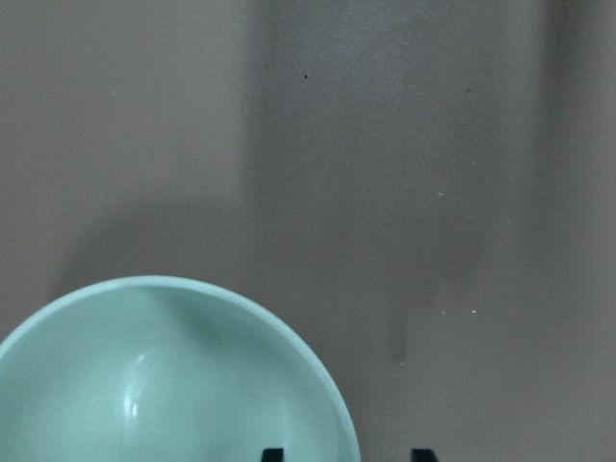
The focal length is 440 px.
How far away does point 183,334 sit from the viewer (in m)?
0.190

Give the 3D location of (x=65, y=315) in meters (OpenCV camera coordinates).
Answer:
(-0.087, 0.031, 0.159)

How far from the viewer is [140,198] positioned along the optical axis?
198 mm

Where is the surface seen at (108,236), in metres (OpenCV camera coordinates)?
(-0.090, 0.003, 0.199)

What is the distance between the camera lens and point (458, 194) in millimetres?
193

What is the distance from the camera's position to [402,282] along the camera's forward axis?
7.65 inches

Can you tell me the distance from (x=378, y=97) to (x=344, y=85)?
16 millimetres

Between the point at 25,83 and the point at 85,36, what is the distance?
0.113ft

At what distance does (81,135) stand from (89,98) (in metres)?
0.017

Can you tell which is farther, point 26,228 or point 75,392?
point 26,228

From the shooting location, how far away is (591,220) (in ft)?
0.625

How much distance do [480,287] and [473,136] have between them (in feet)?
0.215

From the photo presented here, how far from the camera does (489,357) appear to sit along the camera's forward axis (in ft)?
0.635

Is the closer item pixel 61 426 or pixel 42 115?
pixel 61 426

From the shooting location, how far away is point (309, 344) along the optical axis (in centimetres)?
19.7

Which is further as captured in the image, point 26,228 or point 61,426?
point 26,228

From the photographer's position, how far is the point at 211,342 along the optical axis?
7.54 inches

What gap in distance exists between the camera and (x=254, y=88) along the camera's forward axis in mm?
195

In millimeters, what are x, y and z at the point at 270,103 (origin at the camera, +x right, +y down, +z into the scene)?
(-17, -55, 195)

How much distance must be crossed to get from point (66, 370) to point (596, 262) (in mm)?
222

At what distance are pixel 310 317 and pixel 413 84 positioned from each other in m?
0.111
